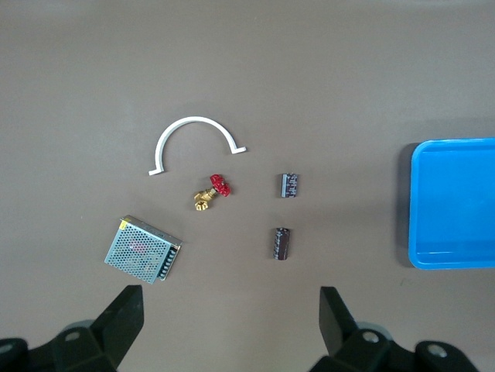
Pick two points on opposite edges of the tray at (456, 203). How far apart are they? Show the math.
Physical span ≈ 26.2 cm
Edges: (451, 139), (451, 268)
Span in pixels = 268 − 139 = 129 px
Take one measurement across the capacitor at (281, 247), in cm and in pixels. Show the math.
Physical span ≈ 6.8 cm
Edges: (280, 260), (283, 227)
Span in pixels = √((283 − 280)² + (260 − 227)²) = 33 px
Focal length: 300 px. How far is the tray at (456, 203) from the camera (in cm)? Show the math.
Depth = focal length × physical span ÷ span in pixels = 300 × 26.2 ÷ 129 = 60.9 cm
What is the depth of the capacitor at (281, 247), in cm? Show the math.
Depth = focal length × physical span ÷ span in pixels = 300 × 6.8 ÷ 33 = 61.8 cm
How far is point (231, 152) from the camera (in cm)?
61.7
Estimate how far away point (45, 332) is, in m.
0.672
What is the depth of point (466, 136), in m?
0.610
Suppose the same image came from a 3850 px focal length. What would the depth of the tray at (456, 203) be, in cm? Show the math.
Depth = focal length × physical span ÷ span in pixels = 3850 × 26.2 ÷ 129 = 781.9 cm
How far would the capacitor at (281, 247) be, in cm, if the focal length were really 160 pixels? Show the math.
Depth = focal length × physical span ÷ span in pixels = 160 × 6.8 ÷ 33 = 33.0 cm
